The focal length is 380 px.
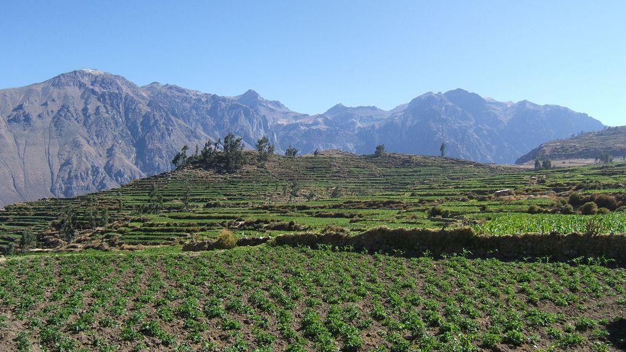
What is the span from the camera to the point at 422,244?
109 ft

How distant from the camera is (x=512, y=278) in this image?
2427 centimetres

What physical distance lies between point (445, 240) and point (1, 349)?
2990 centimetres

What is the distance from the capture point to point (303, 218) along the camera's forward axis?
7719 centimetres

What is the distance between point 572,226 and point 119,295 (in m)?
38.0

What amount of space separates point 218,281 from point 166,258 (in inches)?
360

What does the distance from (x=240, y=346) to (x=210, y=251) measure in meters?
21.4

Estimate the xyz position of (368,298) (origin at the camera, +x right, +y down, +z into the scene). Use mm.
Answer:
(3120, 6877, 21125)

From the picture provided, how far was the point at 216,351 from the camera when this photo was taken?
49.3 ft

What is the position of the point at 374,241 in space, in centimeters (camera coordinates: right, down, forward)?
(575, 609, 3506)

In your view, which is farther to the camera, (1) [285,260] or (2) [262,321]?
(1) [285,260]

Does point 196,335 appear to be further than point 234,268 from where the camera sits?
No

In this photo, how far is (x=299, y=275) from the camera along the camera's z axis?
83.4ft

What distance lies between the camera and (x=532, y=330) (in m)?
17.0

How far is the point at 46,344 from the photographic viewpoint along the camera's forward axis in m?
14.5

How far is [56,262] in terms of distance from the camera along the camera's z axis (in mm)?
29359

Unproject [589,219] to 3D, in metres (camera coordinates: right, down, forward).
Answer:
(25.89, 4.11, 35.22)

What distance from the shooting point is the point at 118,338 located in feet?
50.7

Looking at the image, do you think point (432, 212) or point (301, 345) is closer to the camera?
point (301, 345)

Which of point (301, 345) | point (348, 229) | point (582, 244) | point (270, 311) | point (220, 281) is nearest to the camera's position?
point (301, 345)

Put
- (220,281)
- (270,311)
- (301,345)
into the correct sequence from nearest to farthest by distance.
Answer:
(301,345)
(270,311)
(220,281)

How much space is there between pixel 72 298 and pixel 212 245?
2096 cm

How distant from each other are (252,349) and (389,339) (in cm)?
571
